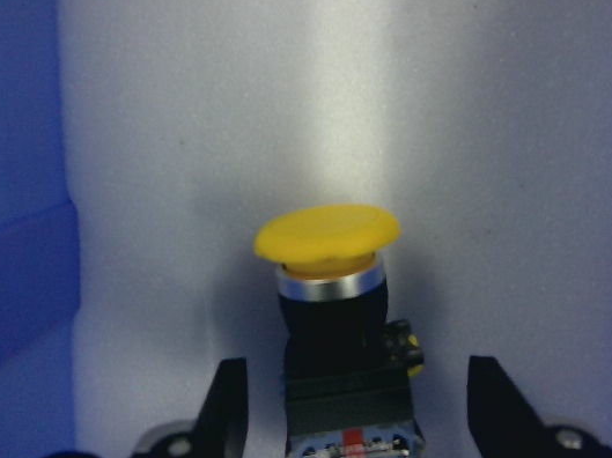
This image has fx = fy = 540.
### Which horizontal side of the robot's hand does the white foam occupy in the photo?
Right

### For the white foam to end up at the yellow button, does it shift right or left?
Left

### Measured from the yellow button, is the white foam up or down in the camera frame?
Up

